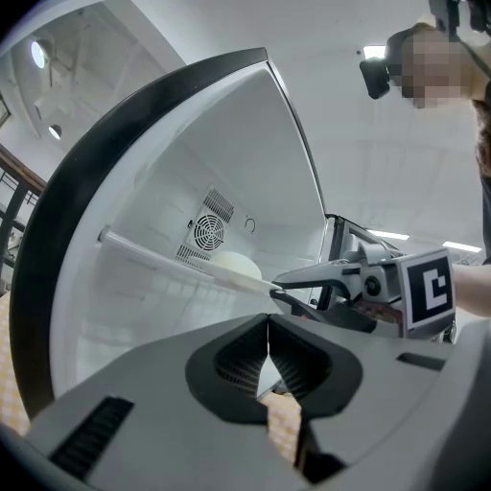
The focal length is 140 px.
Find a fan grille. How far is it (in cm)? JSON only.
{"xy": [208, 227], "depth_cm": 30.7}
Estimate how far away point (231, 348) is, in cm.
6.7
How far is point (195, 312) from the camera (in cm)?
30.4
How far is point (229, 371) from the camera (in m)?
0.06
